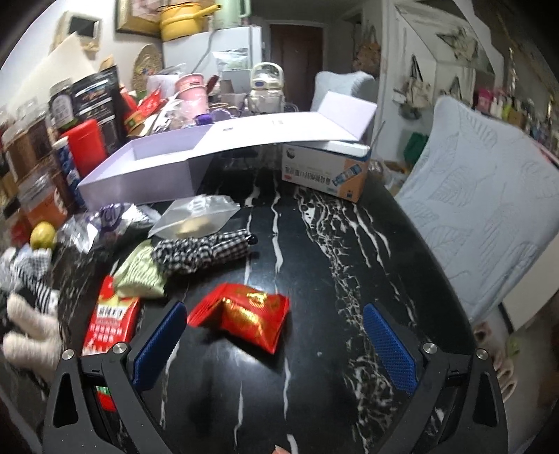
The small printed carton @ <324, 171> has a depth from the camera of 26.9 centimetres.
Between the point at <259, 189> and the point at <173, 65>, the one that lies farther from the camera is the point at <173, 65>.
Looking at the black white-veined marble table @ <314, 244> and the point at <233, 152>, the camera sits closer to the black white-veined marble table @ <314, 244>.
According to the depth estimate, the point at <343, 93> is 59.6 centimetres from the camera.
